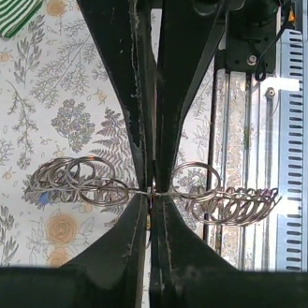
distance from camera to the surface at (70, 225) = 465 mm
lens-to-surface at (85, 211) distance = 470 mm
the surface at (162, 201) depth value = 128 mm
further back: the surface at (181, 241) or the surface at (214, 60) = The surface at (214, 60)
real distance the surface at (181, 241) to the surface at (274, 151) = 428 mm
